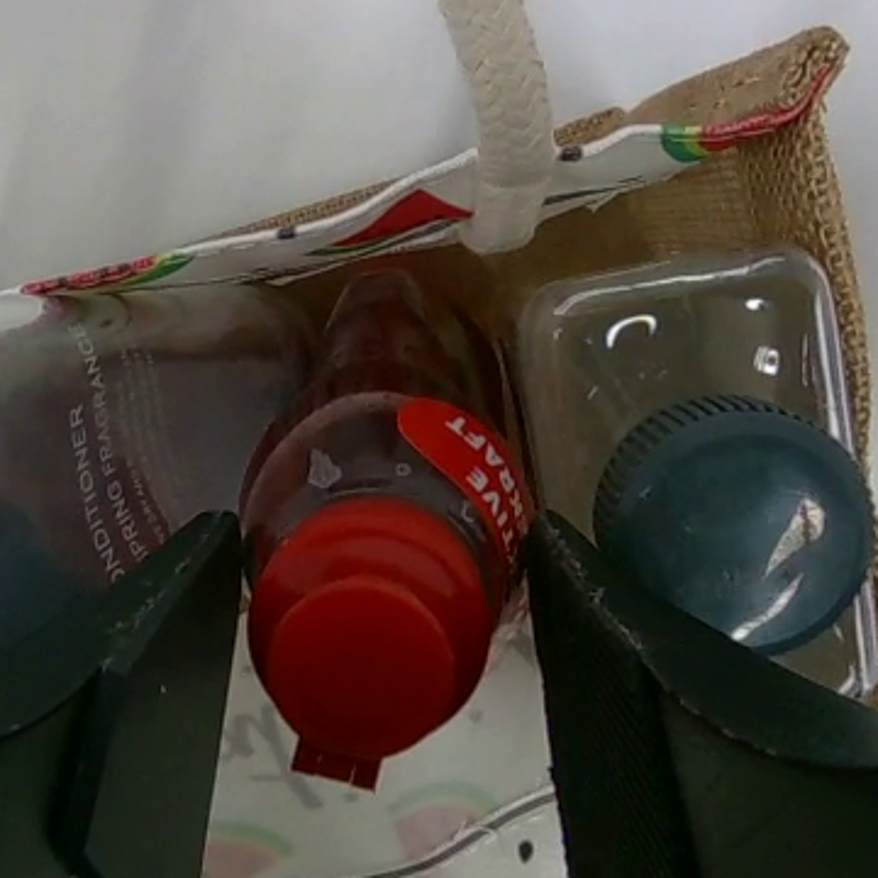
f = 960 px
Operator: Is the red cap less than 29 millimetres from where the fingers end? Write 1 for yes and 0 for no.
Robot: 0
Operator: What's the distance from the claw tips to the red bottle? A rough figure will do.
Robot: ~32 millimetres
